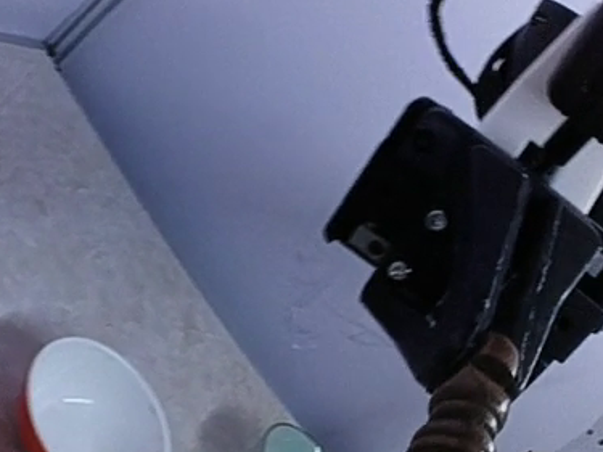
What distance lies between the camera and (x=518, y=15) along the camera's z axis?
2.042ft

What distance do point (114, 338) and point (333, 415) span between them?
36.9cm

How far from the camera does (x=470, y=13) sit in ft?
2.087

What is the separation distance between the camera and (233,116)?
0.721m

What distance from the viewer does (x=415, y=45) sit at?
2.152 feet

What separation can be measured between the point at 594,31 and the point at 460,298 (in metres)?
0.086

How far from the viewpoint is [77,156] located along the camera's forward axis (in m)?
0.606

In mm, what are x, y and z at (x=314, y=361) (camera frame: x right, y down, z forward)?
(18, 178, 738)

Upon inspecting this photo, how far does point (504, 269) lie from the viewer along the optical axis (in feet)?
0.438

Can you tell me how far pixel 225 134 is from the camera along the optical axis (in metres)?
0.726

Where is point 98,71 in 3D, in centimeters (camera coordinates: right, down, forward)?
(-28.8, -22.1, 75.8)

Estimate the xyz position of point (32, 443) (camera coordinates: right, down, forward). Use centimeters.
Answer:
(-15.6, 12.8, 29.1)

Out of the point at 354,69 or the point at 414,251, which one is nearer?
the point at 414,251

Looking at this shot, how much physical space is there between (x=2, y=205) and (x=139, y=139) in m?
0.324

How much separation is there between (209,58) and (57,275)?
37.8cm

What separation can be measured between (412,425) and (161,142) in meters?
0.508

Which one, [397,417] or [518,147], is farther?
[397,417]

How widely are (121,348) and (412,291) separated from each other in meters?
0.372

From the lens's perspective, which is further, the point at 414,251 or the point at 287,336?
the point at 287,336

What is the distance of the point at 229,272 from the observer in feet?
2.458

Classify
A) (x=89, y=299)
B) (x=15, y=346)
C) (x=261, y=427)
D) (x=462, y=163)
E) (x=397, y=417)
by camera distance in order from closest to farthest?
1. (x=462, y=163)
2. (x=15, y=346)
3. (x=89, y=299)
4. (x=261, y=427)
5. (x=397, y=417)

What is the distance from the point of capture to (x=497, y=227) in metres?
0.142

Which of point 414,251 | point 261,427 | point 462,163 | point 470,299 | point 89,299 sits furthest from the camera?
point 261,427
